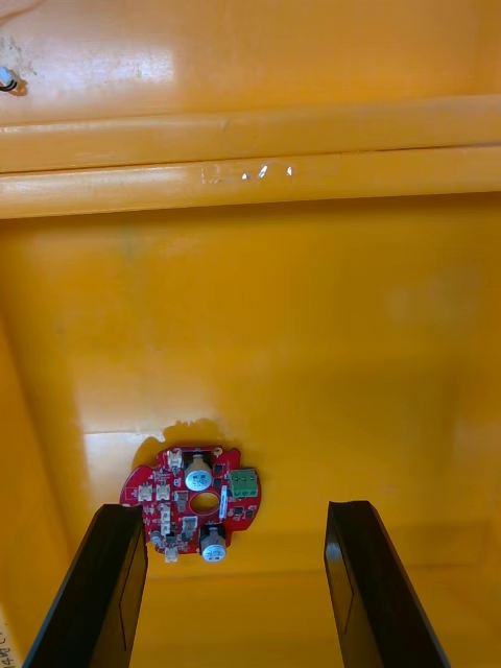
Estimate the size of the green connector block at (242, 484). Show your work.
True size ≈ 1.7 cm
Edge pixels: (230, 484), (257, 484)
Size in pixels = 257 - 230 = 27 px
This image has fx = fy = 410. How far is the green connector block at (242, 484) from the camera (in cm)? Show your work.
Depth = focal length × true size / size in pixels = 410 × 1.7 / 27 = 25.8 cm
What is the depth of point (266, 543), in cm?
28.9
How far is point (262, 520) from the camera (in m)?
0.281
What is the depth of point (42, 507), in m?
0.261
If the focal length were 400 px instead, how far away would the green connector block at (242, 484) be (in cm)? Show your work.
Depth = focal length × true size / size in pixels = 400 × 1.7 / 27 = 25.2 cm
